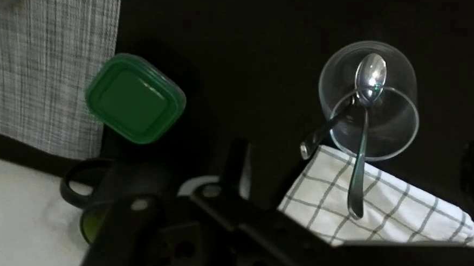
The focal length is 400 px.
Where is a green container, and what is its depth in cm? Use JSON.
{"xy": [134, 99], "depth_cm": 41.1}
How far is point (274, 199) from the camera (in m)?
0.506
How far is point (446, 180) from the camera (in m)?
0.460
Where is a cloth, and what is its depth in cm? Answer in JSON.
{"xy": [397, 207], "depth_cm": 45.8}
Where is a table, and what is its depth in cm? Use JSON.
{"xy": [234, 13], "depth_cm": 39.2}
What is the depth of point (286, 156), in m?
0.470
